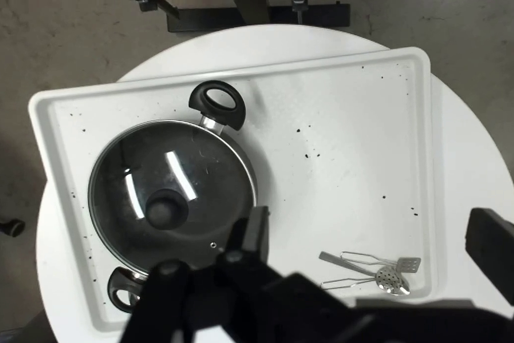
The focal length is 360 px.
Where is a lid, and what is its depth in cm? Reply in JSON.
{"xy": [203, 182], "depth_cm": 60.5}
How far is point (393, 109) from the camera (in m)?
0.599
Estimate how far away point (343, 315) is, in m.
0.085
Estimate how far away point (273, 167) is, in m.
0.620
